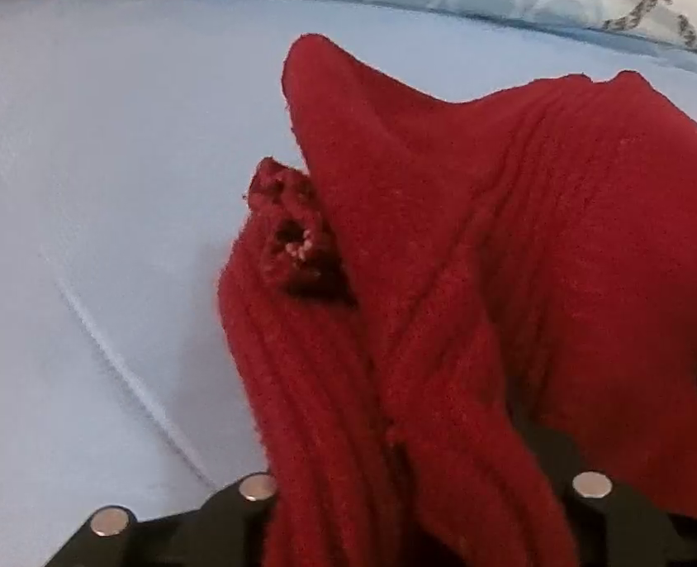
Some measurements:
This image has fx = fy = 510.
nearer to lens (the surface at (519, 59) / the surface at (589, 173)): the surface at (589, 173)
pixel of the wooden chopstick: not in view
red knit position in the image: (587, 245)
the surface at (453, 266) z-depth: 10.8 cm
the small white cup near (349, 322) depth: small white cup not visible
